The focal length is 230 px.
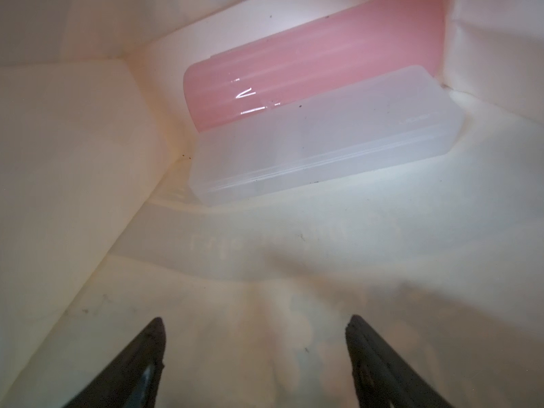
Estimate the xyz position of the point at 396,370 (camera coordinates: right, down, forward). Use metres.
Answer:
(0.036, 0.045, 0.070)

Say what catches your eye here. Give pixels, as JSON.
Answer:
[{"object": "frosted rectangular pencil case", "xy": [326, 141]}, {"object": "glossy pink pencil case", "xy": [309, 67]}]

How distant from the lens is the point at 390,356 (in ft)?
0.248

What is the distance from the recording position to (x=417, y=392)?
0.063 m

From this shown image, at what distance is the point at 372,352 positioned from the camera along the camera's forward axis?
0.079m

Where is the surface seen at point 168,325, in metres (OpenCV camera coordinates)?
(-0.105, 0.113, 0.225)

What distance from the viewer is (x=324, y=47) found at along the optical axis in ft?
0.763

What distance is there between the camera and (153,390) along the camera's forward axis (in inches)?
3.29

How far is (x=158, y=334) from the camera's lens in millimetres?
87

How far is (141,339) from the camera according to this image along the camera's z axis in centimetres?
7.8

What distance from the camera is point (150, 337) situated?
8.0 cm
